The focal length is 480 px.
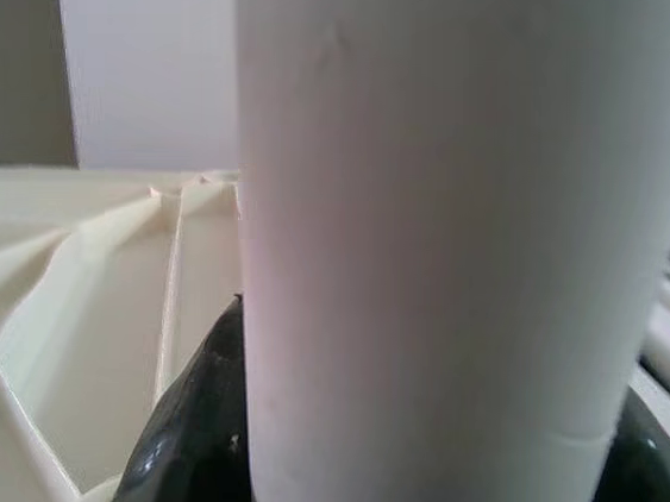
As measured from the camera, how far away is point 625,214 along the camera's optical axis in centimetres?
5.3

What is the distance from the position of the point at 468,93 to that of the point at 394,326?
0.086 feet

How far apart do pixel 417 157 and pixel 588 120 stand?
1.7cm

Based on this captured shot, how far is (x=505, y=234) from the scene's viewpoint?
0.051 metres

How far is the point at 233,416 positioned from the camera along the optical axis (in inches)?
2.40

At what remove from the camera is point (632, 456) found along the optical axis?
2.50 inches

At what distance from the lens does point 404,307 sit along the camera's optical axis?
0.054m

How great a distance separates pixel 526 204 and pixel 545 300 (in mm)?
12

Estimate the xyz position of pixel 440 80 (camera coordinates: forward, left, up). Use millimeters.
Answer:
(47, -10, 17)

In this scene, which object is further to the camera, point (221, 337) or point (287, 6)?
point (221, 337)

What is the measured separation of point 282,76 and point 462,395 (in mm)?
42

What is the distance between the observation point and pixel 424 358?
2.17 inches

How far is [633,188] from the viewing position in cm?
5.3

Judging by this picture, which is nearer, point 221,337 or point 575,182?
point 575,182

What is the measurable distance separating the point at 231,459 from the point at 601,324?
4.8 centimetres

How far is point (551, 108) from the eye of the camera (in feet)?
0.154

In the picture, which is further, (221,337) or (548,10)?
(221,337)

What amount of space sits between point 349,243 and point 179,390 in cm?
3.3

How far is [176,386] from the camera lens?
2.64 inches

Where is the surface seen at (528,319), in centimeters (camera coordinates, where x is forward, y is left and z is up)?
(5.4, -2.2, -0.8)

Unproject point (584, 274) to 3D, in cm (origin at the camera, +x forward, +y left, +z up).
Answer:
(5.4, -2.8, -0.3)
